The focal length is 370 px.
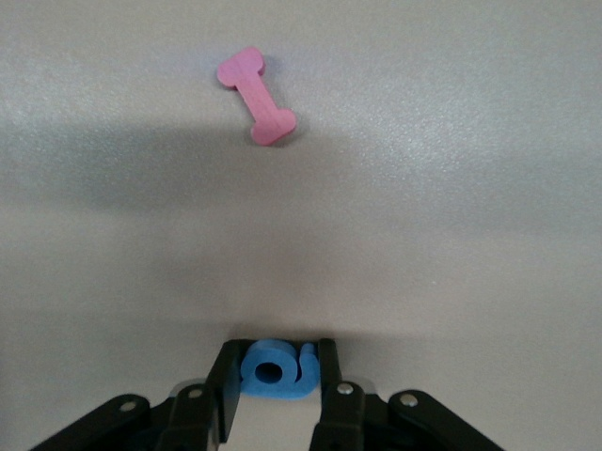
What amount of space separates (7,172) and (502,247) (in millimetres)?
193

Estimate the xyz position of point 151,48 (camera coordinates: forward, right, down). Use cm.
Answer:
(12.8, -5.4, -6.3)

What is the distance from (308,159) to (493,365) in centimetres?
11.6

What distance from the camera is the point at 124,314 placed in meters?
0.149

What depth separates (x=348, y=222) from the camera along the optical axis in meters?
0.141

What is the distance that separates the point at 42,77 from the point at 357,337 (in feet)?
0.509

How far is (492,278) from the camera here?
5.70 inches

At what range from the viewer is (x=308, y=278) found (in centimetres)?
14.5

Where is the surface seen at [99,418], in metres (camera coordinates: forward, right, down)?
(0.102, -0.058, 0.054)

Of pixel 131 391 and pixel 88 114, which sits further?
pixel 131 391

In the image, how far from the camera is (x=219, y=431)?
0.121 m

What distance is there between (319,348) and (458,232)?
0.072 metres

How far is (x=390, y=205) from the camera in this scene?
13.9cm

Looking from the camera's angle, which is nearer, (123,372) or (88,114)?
(88,114)

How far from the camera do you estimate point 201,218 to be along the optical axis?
14.1cm

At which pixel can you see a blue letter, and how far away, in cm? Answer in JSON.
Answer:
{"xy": [276, 371], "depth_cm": 15.3}

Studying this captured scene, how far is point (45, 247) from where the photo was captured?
143 mm
